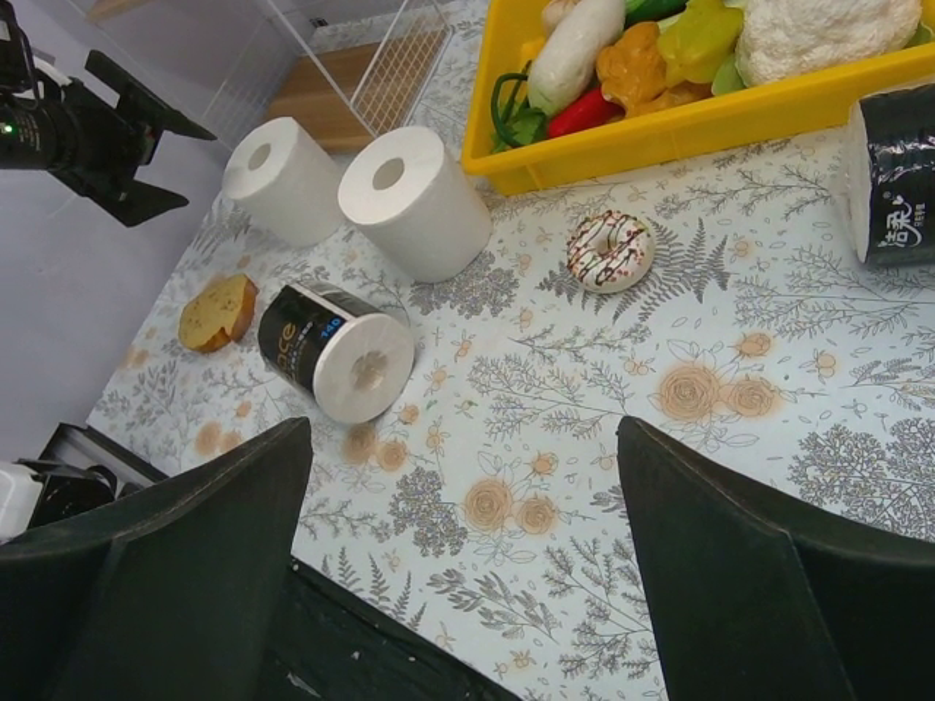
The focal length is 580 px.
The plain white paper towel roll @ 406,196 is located 0.372m from the end effector's fingertips.
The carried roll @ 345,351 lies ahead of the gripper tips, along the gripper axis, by 0.220m.
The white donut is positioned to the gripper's right.
